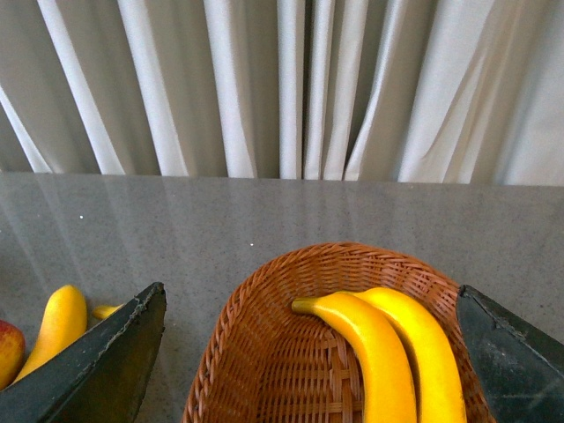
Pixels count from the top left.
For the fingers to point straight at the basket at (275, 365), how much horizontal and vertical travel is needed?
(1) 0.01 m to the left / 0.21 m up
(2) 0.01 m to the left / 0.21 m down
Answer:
2
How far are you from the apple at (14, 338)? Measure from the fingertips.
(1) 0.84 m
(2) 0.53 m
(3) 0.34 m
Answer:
3
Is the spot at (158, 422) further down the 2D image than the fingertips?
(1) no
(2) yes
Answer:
2
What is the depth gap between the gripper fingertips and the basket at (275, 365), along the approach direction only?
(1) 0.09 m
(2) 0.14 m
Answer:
2
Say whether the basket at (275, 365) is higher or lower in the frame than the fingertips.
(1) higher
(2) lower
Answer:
2
